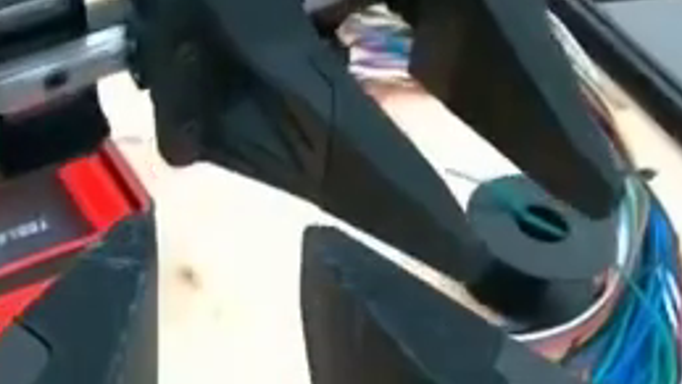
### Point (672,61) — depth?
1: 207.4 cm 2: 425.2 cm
1

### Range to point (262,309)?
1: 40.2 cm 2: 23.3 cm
1

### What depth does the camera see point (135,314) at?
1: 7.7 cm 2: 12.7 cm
1

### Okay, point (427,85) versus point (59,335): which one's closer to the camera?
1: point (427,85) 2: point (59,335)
2

